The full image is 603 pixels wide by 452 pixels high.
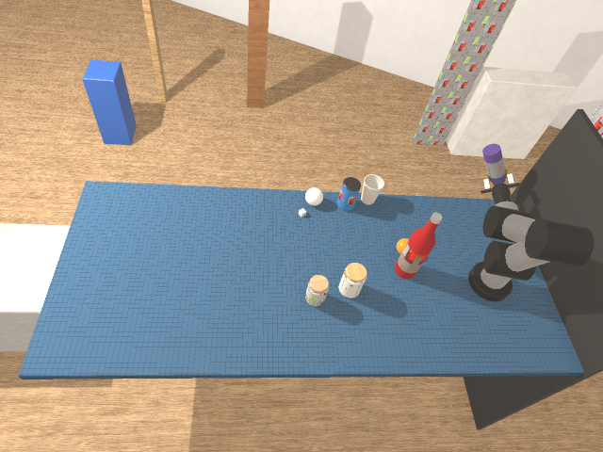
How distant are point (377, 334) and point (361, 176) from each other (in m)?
1.63

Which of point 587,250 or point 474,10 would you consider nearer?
point 587,250

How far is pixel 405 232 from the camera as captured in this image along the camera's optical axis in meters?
1.58

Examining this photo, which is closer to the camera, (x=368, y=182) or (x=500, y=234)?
(x=500, y=234)

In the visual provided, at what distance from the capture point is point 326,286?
1291 mm

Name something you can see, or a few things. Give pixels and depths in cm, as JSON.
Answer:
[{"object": "cup", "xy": [370, 193], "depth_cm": 157.9}, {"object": "jar", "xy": [317, 290], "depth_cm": 128.0}, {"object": "bottle", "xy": [417, 249], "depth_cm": 132.2}]

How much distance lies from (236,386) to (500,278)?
1212 millimetres

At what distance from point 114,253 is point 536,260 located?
4.178 feet

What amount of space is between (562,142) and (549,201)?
0.678 feet

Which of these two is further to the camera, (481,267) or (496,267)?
(481,267)

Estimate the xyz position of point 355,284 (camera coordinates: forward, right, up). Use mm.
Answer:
(1315, 166, -181)

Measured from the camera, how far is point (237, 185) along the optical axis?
2633mm

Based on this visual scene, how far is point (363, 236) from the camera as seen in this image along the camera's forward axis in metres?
1.55

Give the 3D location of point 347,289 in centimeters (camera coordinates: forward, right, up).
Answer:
(135.0, 14.4, -20.0)

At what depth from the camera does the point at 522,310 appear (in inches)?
56.66

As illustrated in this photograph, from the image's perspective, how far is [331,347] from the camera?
128.3 centimetres

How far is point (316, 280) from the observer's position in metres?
1.30

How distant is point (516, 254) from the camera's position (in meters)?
1.25
